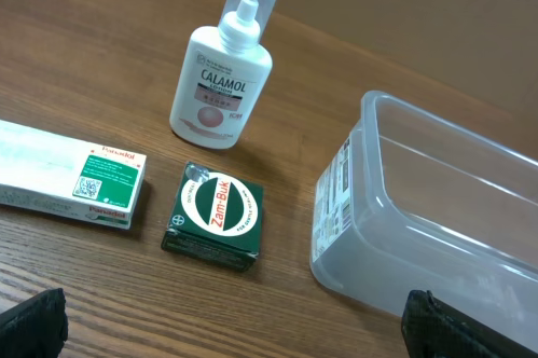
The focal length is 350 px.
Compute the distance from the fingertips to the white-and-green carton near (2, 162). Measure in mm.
186
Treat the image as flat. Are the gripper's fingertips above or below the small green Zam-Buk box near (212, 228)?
below
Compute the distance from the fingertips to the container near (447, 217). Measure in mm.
314
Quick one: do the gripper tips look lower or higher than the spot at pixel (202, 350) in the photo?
higher
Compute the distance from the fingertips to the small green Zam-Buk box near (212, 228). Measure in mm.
134
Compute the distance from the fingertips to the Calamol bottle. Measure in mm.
189
